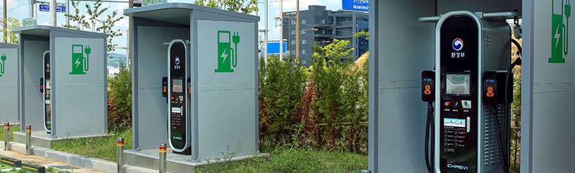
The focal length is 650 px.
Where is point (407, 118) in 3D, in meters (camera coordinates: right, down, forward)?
(1.52, 0.41, 8.32)

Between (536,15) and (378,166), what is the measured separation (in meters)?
2.49

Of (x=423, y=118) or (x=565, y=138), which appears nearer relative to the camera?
(x=565, y=138)

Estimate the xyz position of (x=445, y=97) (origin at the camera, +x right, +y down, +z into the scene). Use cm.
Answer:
(182, 13, 756)

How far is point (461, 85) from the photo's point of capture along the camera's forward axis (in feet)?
24.3

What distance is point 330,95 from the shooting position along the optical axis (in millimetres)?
11438

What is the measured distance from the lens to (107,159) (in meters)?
12.2

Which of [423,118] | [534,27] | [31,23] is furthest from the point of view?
[31,23]

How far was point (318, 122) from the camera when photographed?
11.8 m

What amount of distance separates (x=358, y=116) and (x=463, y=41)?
3.99 m

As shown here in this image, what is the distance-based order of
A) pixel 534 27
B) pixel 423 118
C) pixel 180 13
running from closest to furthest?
pixel 534 27
pixel 423 118
pixel 180 13

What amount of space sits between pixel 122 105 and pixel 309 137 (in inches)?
250

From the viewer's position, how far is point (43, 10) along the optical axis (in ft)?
133

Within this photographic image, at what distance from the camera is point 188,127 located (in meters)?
11.0

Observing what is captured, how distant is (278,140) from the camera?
12456 millimetres

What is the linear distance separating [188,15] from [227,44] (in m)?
0.95

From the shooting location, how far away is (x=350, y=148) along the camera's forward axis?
37.6 ft

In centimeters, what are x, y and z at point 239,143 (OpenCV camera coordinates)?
(-81, 97, 1085)

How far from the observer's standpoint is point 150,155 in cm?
1108

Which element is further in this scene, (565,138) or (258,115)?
(258,115)

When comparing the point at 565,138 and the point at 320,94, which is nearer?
the point at 565,138

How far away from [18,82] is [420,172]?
11.2 metres

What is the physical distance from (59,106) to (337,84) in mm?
6538
